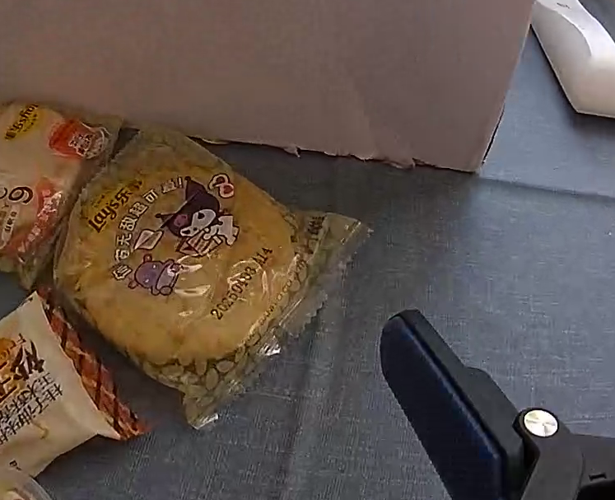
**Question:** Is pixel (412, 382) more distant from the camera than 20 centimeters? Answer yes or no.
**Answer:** no

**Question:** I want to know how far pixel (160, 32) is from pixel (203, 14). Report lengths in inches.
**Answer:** I'd say 0.8 inches.

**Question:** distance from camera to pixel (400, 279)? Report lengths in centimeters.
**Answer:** 18.1 centimeters or so.

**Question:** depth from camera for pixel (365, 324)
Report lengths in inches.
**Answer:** It's 6.7 inches away.

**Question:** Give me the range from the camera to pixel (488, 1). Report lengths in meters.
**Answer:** About 0.140 meters.

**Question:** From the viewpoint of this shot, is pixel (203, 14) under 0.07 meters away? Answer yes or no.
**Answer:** no

